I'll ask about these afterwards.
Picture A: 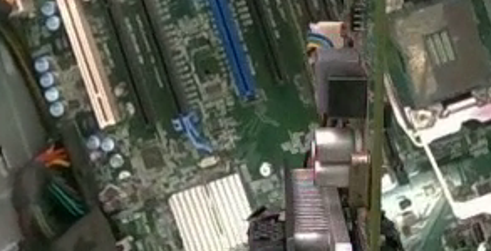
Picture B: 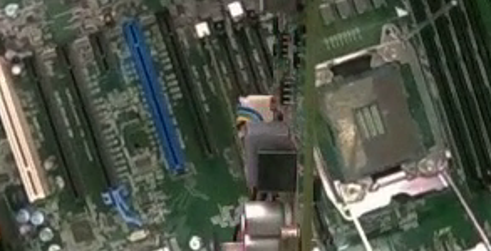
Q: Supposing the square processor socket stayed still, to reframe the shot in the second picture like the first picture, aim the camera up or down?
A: down
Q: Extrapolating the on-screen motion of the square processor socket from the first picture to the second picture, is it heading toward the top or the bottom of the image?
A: the bottom
